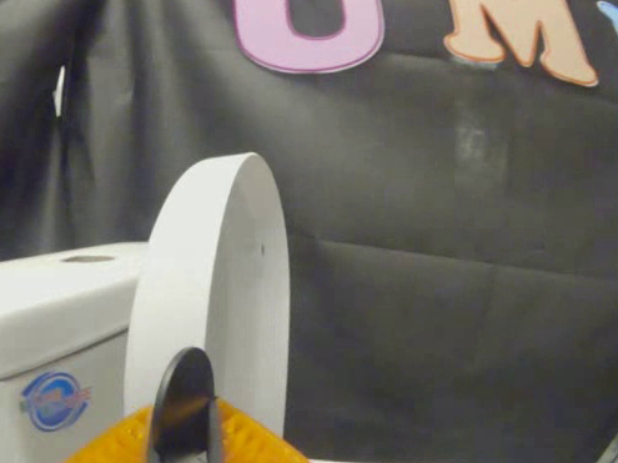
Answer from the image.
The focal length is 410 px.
**Question:** Please verify whether the lens is less than 90 mm from the white ceramic tank at pixel (5, 351).
A. Yes
B. No
**Answer:** B. No

**Question:** Range to the spot at (154, 85)?
A. 719 mm
B. 1241 mm
**Answer:** A. 719 mm

**Question:** camera to the spot at (129, 432) distance pls
A. 56 mm
B. 189 mm
C. 102 mm
**Answer:** C. 102 mm

**Question:** Quick check: how far is the spot at (28, 187) from the spot at (129, 432)?
A. 1030 mm
B. 1814 mm
C. 585 mm
D. 3195 mm
**Answer:** C. 585 mm

**Question:** How far off is the spot at (294, 388) from whoever took this picture?
A. 2193 mm
B. 732 mm
C. 423 mm
D. 1267 mm
**Answer:** B. 732 mm

**Question:** The spot at (154, 85) is how far from the white ceramic tank at pixel (5, 351)?
A. 721 mm
B. 348 mm
**Answer:** A. 721 mm

**Question:** Looking at this photo, what's the depth of the spot at (70, 180)?
A. 604 mm
B. 2830 mm
C. 6123 mm
D. 1308 mm
**Answer:** A. 604 mm

**Question:** In the actual world, the spot at (70, 180) is how far from the spot at (331, 199)?
A. 455 mm
B. 293 mm
C. 708 mm
**Answer:** A. 455 mm

